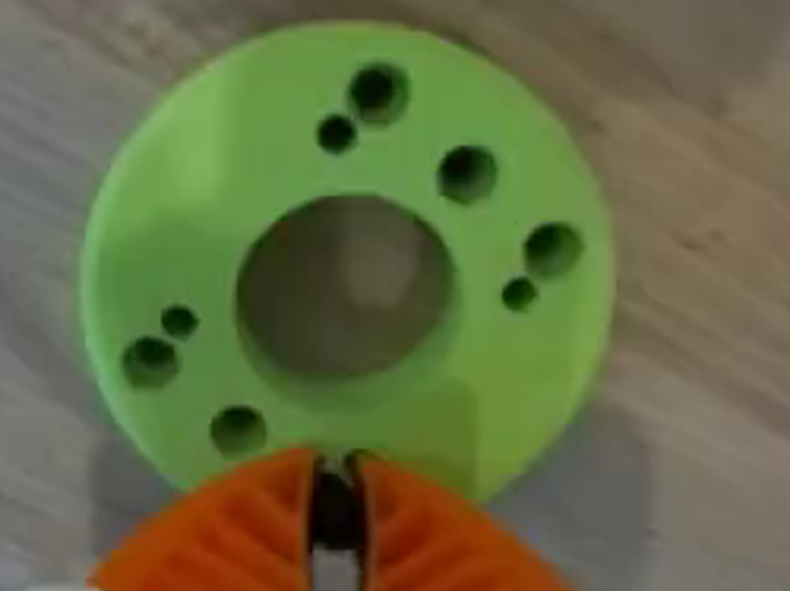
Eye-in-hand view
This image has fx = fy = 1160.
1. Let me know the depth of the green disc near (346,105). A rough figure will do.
0.18 meters.
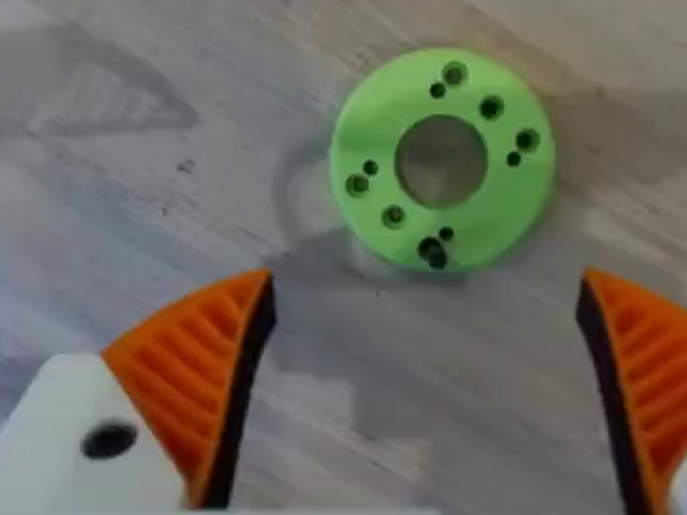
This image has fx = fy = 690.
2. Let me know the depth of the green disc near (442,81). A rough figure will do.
0.26 meters.
